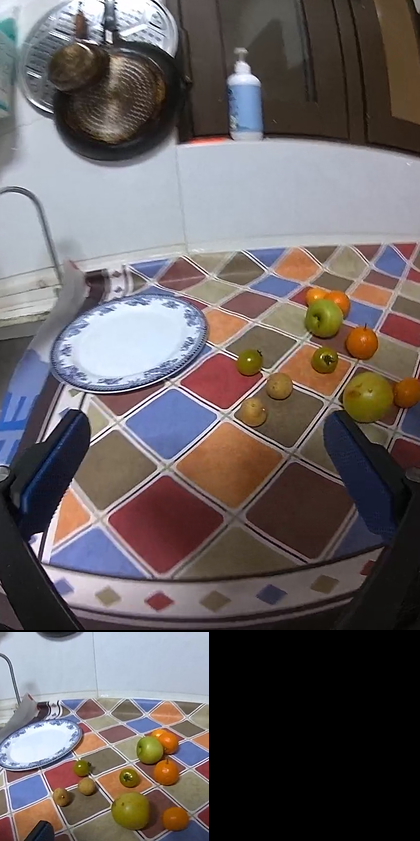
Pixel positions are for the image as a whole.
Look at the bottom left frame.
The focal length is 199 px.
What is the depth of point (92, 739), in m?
0.442
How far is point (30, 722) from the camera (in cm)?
53.6
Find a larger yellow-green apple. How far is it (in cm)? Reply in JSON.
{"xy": [131, 811], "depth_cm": 23.2}
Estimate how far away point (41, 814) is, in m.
0.272
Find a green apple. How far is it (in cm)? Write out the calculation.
Location: (149, 749)
Edge pixels: (149, 736), (149, 764)
Size in pixels = 764 - 736 = 28 px
Actual size ≈ 4.9 cm
Distance = focal length × actual size / size in pixels = 199 × 4.9 / 28 = 34.8 cm
